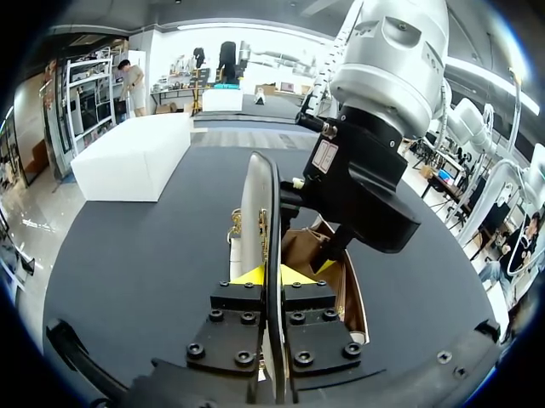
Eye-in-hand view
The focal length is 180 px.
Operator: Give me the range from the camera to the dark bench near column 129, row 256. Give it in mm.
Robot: 270 mm
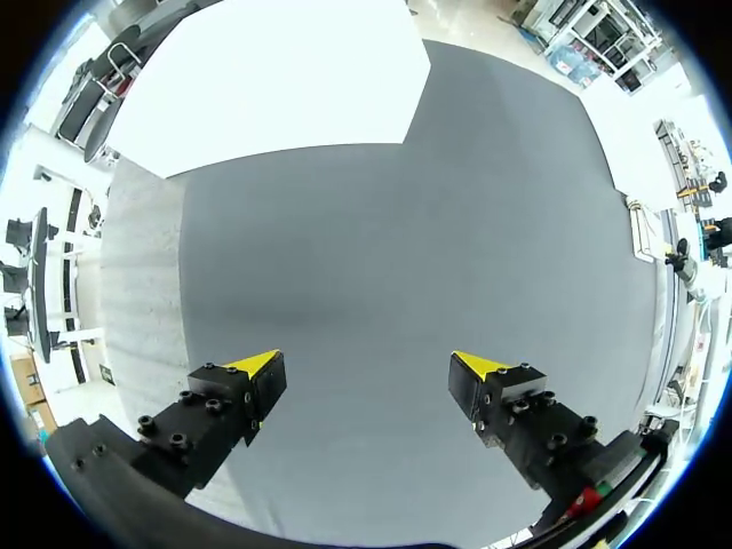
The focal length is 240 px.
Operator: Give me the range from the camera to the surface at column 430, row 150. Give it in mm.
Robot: 294 mm
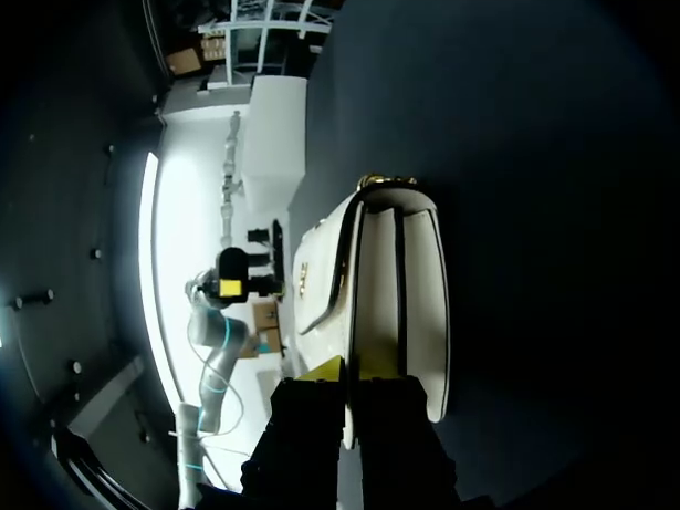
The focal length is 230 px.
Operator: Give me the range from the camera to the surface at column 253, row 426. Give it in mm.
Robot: 2662 mm
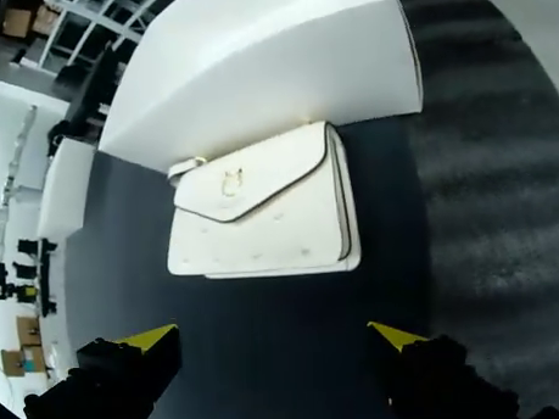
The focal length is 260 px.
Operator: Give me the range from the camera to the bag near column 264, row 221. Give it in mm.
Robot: 219 mm
